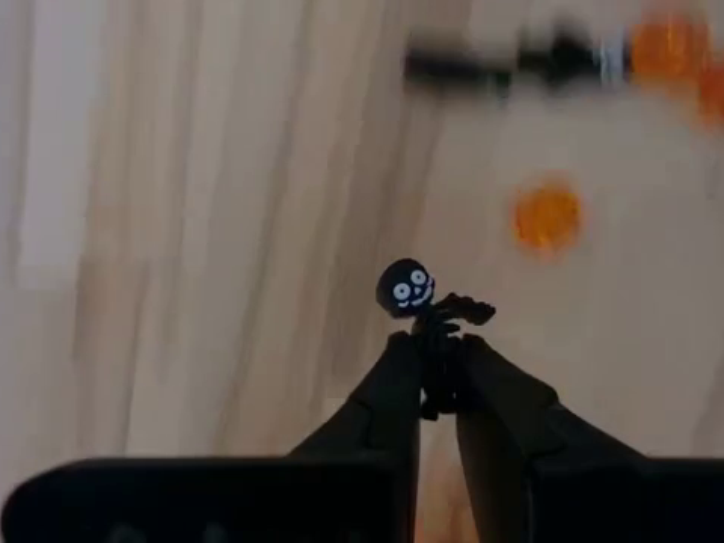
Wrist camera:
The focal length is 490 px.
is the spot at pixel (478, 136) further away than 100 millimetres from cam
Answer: Yep
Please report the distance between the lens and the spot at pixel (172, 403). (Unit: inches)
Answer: 7.3 inches
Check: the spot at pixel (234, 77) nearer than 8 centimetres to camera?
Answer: Nope
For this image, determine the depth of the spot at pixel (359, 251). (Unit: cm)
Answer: 17.0 centimetres
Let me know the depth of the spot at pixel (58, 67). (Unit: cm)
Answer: 17.4 centimetres
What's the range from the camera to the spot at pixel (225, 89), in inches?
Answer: 6.6 inches
